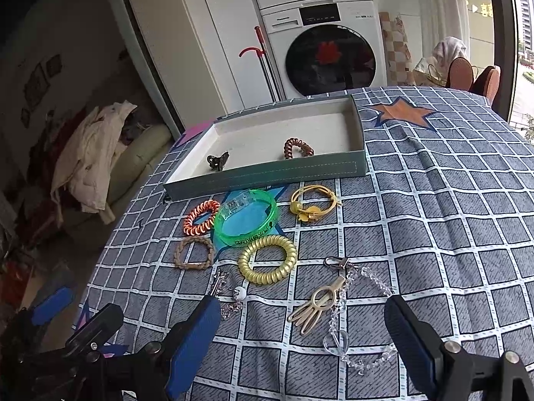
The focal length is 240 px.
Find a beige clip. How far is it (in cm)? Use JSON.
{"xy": [306, 315], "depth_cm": 17.8}
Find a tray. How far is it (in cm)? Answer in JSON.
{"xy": [253, 136], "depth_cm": 40.1}
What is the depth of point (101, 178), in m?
0.804
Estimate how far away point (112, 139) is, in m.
0.846
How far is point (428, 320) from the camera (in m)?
0.149
